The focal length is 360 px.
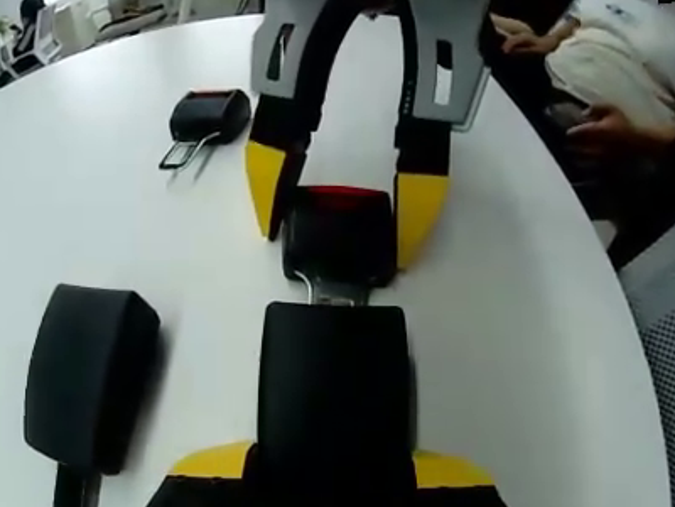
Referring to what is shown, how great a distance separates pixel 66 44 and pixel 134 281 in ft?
13.751

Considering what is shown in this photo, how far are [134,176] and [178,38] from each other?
37.0 centimetres

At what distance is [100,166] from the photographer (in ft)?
0.737

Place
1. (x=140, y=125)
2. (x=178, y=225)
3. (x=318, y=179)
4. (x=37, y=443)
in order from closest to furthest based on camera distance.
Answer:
(x=37, y=443)
(x=178, y=225)
(x=318, y=179)
(x=140, y=125)

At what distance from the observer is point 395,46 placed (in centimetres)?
39.3

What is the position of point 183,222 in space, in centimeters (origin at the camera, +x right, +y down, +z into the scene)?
(-8.7, -1.9, 18.8)

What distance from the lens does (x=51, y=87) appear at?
14.45 inches

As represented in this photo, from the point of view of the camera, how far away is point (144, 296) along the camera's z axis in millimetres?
157

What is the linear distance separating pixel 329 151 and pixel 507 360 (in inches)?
6.59

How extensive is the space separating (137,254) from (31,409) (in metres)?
0.102

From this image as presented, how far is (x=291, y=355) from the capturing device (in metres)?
0.110

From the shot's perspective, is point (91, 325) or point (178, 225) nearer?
point (91, 325)

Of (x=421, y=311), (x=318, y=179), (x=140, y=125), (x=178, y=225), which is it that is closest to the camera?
(x=421, y=311)

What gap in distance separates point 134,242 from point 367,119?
18.8 cm

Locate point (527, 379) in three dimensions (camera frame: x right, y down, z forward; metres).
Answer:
(0.088, 0.056, 0.140)

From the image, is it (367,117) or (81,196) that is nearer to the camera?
(81,196)

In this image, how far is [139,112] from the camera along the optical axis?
0.276 m

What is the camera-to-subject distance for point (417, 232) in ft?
0.507

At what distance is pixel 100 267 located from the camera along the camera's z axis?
0.546 feet

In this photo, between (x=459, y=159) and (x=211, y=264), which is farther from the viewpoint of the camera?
(x=459, y=159)

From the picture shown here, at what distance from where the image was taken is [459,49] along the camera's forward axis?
0.120 m

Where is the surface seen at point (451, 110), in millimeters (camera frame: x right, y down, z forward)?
(46, -58, 132)

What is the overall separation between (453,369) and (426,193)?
0.076m
